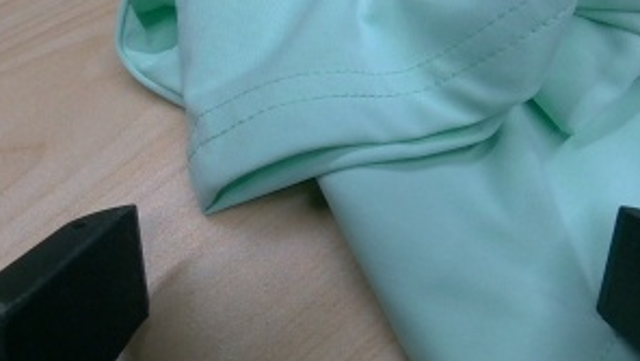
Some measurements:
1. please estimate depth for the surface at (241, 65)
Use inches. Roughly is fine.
4 in, roughly.
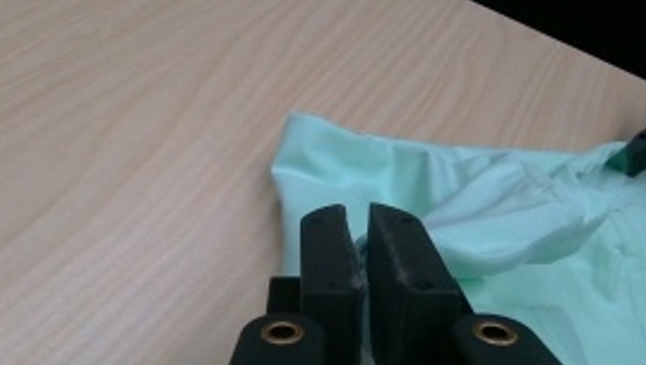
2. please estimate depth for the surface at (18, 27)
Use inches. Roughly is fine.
10 in, roughly.
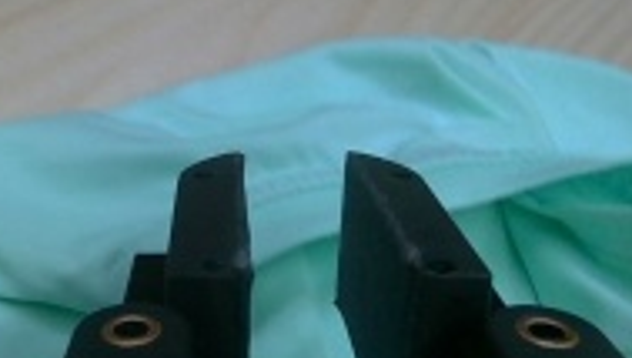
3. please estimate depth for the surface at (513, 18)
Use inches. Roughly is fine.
9 in, roughly.
